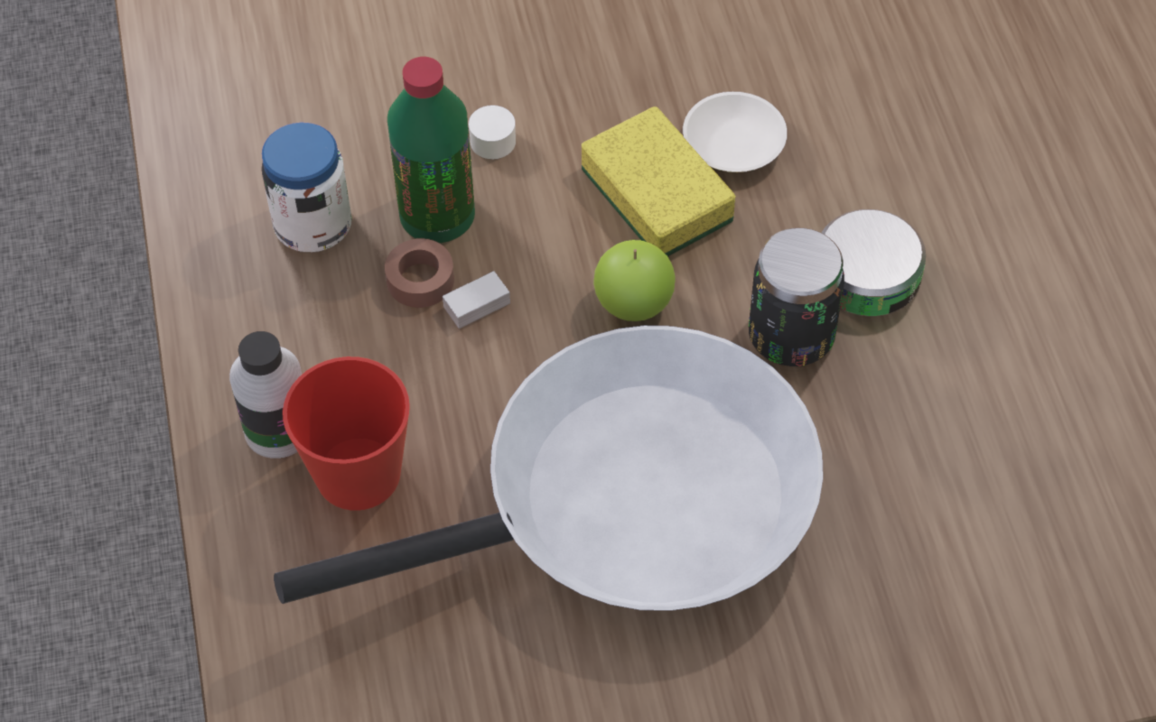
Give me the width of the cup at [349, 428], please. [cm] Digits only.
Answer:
9
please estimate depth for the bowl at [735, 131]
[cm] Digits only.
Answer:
175
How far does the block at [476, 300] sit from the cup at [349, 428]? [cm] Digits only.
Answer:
15
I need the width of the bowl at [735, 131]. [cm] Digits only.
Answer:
7
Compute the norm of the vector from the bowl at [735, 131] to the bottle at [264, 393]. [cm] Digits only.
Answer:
48
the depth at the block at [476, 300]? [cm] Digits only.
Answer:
164
